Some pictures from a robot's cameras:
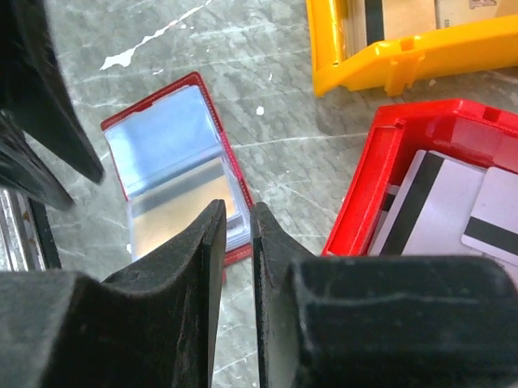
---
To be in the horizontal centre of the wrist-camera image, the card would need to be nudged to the left.
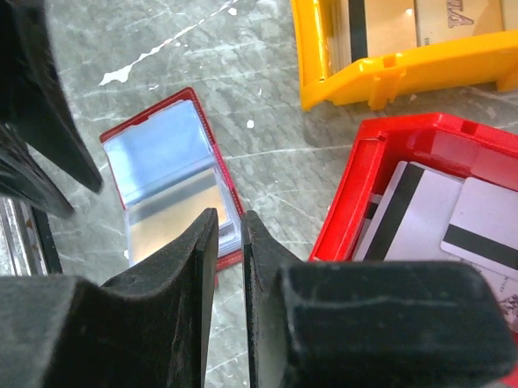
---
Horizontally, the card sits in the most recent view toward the right.
